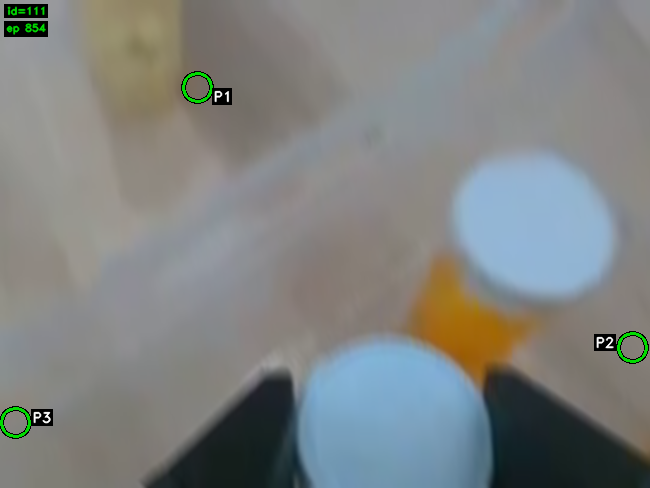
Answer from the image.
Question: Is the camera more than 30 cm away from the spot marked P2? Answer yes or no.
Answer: no

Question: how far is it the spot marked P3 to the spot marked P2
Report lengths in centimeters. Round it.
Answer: 15

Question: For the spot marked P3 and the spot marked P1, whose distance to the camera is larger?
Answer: spot marked P1

